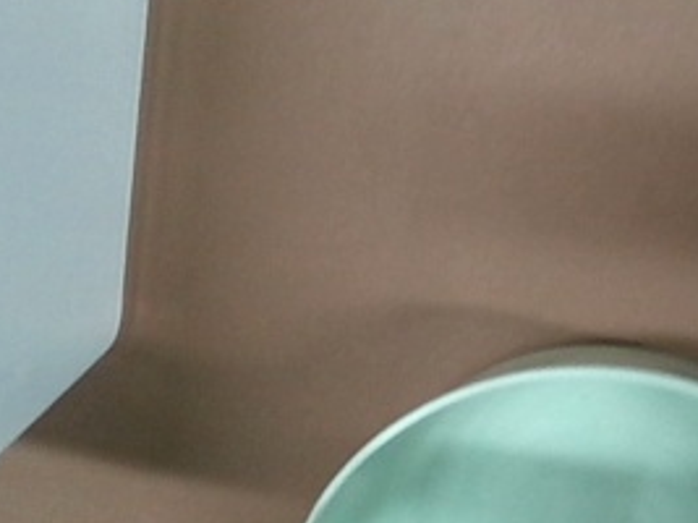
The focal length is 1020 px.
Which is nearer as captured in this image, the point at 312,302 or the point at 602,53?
the point at 602,53

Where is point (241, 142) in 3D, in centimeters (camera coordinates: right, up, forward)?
(-2.2, 2.5, 22.1)

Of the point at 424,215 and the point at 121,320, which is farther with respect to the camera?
the point at 121,320

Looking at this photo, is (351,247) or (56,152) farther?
(351,247)

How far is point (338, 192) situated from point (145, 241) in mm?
45

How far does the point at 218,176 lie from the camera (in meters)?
0.225

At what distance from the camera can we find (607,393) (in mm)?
209

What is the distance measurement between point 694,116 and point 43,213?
12.3 cm

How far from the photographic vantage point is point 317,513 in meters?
0.188

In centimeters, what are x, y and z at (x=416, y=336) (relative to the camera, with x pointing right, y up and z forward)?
(1.5, -1.6, 22.2)

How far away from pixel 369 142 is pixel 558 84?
41 millimetres

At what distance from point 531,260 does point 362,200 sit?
0.125 feet

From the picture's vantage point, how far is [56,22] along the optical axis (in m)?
0.180

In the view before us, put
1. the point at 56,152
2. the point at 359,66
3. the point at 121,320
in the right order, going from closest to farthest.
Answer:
the point at 56,152 < the point at 359,66 < the point at 121,320

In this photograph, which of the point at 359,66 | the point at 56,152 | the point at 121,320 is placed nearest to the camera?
the point at 56,152

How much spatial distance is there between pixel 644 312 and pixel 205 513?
113 millimetres

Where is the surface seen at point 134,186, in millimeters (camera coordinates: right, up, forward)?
(-45, 16, 230)

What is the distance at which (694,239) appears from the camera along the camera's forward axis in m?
0.201

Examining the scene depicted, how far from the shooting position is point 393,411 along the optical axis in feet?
0.748

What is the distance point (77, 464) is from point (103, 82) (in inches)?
3.79

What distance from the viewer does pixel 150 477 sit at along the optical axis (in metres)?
0.248

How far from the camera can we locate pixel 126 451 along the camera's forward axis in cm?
24.8

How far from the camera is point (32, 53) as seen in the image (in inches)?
6.86
